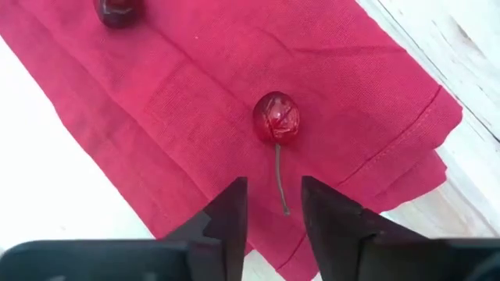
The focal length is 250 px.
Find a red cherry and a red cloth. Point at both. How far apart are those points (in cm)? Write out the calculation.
Red cherry: at (119, 12), depth ≈ 10.9 cm
Red cloth: at (153, 86), depth ≈ 11.9 cm
Offset in the image plane ≈ 3.2 cm
Depth offset = 11.9 - 10.9 = 1.0 cm
Straight-line distance = √(offset in the image plane² + depth offset²) = √(3.2² + 1.0²) = 3.4 cm
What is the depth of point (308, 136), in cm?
11.2
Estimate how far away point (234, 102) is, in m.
0.12
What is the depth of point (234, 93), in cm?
11.6
